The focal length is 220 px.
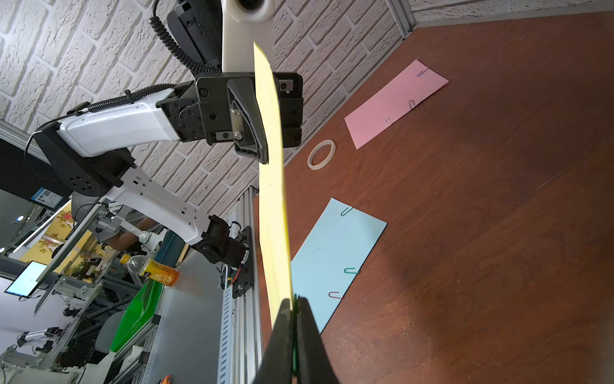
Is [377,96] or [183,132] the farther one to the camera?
[377,96]

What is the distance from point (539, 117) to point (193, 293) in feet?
2.844

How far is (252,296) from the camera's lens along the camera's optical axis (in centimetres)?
49.0

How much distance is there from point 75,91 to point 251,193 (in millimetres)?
558

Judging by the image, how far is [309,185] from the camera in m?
0.561

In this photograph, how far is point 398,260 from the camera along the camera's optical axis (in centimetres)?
30.8

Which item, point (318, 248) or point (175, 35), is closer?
point (175, 35)

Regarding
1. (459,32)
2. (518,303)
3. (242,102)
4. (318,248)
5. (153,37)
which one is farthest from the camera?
(153,37)

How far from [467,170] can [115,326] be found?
164.1cm

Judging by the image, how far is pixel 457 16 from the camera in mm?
508

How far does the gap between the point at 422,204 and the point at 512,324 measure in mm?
157

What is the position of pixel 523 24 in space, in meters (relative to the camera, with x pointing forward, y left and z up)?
(0.367, -0.388, 0.260)

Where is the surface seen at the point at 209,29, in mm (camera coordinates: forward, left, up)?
(194, 78, 134)

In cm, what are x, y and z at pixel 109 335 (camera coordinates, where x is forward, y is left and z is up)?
(111.0, 96.1, -70.9)

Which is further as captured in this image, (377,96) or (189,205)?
(377,96)

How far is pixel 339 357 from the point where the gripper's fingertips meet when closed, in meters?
0.266

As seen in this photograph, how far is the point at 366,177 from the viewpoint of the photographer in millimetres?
435

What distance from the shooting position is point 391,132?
1.491 ft

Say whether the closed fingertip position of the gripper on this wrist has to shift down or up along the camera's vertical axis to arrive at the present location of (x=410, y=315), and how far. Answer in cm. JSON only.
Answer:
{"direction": "down", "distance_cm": 9.4}

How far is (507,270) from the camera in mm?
225

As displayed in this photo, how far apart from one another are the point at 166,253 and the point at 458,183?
1.052 m

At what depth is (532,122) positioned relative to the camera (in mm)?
281

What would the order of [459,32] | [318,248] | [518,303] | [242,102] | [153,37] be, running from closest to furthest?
[242,102] → [518,303] → [318,248] → [459,32] → [153,37]

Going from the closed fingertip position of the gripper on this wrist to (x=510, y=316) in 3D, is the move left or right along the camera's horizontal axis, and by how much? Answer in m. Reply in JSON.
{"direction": "right", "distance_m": 0.207}

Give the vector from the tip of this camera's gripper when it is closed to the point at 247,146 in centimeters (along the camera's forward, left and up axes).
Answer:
(11.2, 4.8, 8.8)

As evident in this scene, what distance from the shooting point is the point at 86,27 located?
53.7 centimetres

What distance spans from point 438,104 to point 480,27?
0.186 m
